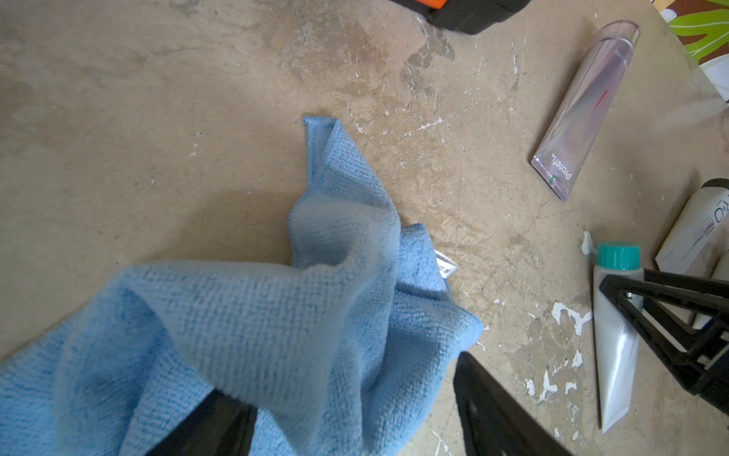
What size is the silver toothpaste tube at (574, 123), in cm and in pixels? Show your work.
Physical size: about 16.1 cm
Edge pixels: (547, 183), (623, 20)
Size in pixels = sqrt((623 - 547)^2 + (183 - 20)^2) = 180 px
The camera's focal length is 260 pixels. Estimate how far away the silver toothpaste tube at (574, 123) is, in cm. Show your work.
Depth = focal length * physical size / size in pixels = 260 * 16.1 / 180 = 23.3 cm
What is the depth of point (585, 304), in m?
0.234
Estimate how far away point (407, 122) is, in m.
0.171
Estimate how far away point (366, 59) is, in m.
0.162
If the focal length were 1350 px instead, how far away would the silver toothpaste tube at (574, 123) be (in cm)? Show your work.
Depth = focal length * physical size / size in pixels = 1350 * 16.1 / 180 = 120.8 cm
